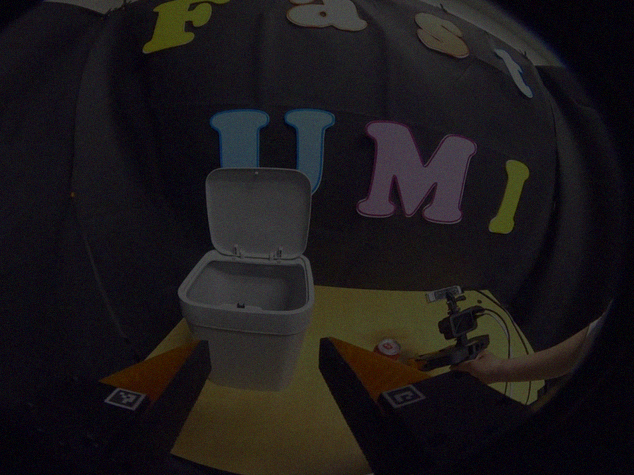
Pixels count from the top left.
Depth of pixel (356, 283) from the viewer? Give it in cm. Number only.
85.3
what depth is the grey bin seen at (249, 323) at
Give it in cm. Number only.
31.9
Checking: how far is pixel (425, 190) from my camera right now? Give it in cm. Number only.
65.9
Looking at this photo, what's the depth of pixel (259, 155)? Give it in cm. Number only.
59.8
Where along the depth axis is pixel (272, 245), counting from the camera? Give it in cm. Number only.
47.0
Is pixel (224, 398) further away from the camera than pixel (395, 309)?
no
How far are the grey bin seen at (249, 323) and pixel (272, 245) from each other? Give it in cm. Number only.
19.6
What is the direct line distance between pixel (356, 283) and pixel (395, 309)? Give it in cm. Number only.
17.9
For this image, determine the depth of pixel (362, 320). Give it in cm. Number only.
70.9
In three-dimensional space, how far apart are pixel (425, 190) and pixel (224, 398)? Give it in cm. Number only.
79.2
